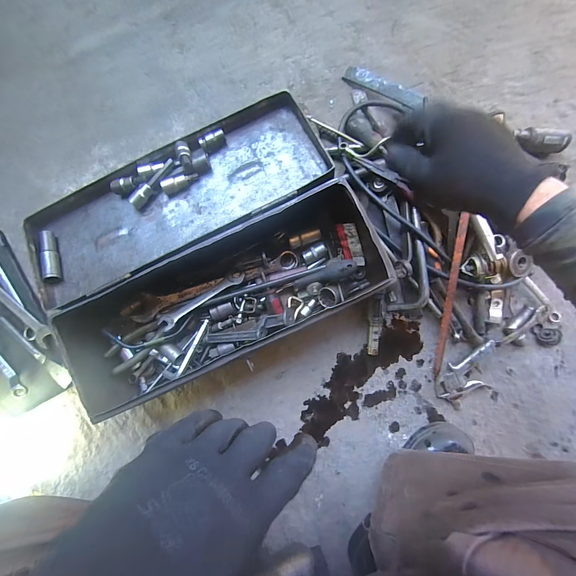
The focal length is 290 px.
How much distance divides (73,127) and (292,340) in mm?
571

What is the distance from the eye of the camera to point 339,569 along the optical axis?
0.501 metres

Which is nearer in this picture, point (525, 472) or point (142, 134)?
point (525, 472)

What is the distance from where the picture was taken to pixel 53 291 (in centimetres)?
40.8

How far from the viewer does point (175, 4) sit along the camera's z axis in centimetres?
56.2

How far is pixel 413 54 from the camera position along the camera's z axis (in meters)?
0.554

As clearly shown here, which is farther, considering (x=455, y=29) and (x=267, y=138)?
(x=455, y=29)

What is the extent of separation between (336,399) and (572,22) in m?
0.807

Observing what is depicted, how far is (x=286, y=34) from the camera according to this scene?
0.552 m

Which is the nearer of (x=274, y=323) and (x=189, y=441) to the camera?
(x=189, y=441)

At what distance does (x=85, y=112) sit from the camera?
1.769 feet

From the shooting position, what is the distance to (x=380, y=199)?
1.619 ft

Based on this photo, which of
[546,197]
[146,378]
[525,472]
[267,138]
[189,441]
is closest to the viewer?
[189,441]

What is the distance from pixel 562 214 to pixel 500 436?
0.450 m

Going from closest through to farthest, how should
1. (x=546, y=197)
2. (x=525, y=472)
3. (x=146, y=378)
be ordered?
(x=546, y=197) < (x=525, y=472) < (x=146, y=378)

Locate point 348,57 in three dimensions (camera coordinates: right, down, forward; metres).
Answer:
(0.111, -0.427, 0.554)

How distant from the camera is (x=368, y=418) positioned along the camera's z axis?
1.687ft

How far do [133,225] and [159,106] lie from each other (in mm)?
274

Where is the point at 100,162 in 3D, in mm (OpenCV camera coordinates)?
(-355, -236, 538)

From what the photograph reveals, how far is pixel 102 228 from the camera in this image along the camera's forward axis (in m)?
0.432

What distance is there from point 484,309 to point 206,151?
519 mm

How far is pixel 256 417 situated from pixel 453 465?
12.01 inches

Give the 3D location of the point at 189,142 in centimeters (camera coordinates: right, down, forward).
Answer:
(-14.6, -21.6, 42.9)
